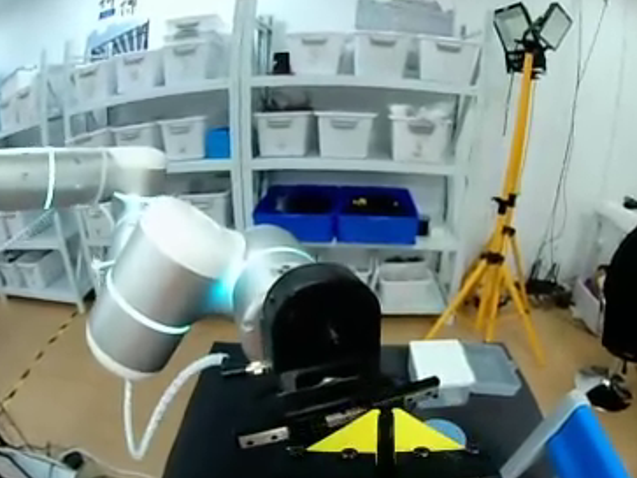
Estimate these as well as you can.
Could you estimate how far the surface at 330,389 is from the camera?
[A] 0.21 m
[B] 0.46 m
=> [A]
Range to the surface at 483,245?
[A] 1.23 m
[B] 2.41 m
=> [B]
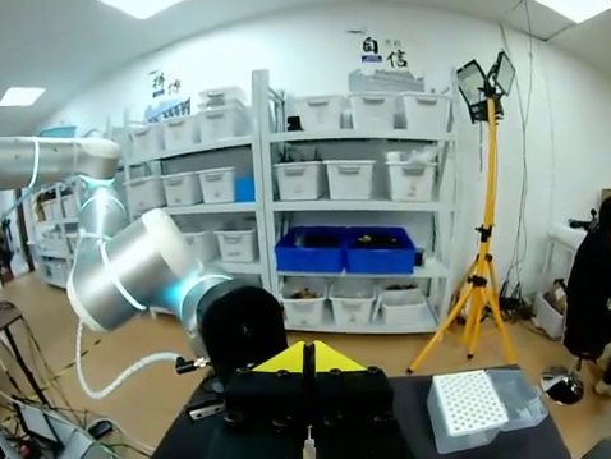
Could you estimate how far the surface at 505,288 is from the camera?
[A] 1.92 m
[B] 0.40 m
[C] 0.87 m
=> [A]
Range to the surface at 288,151?
[A] 1.26 m
[B] 0.52 m
[C] 0.81 m
[D] 1.95 m
=> [D]
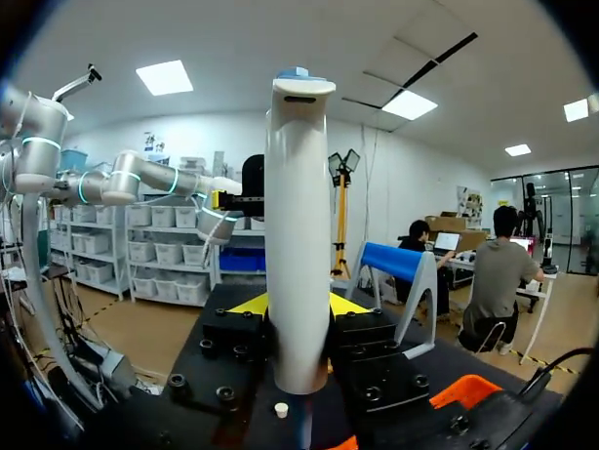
Could you estimate how far the surface at 225,167 is from the camera?
[A] 1.20 m
[B] 0.28 m
[C] 0.58 m
[D] 2.46 m
=> [D]
Range to the surface at 178,117?
[A] 2.36 m
[B] 1.13 m
=> [A]
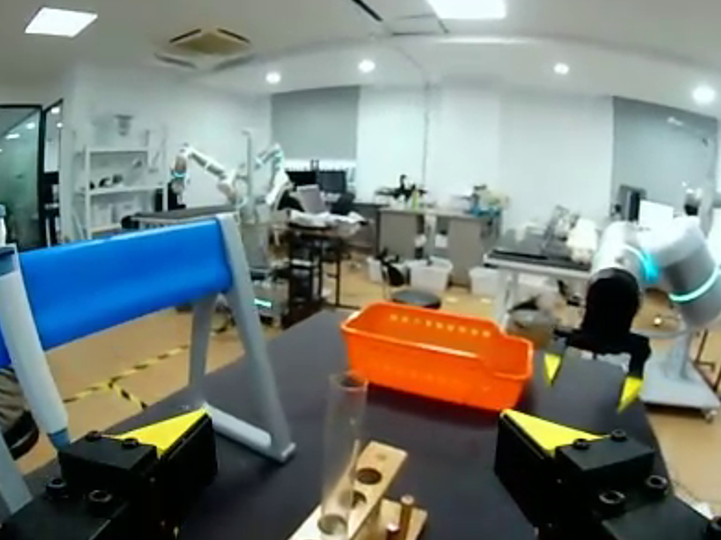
Could you estimate how far the surface at 118,35 is from the camera?
[A] 2.87 m
[B] 0.56 m
[C] 0.97 m
[D] 1.67 m
=> [A]
Range to the surface at 238,443?
[A] 0.27 m
[B] 0.16 m
[C] 0.43 m
[D] 0.69 m
=> [C]
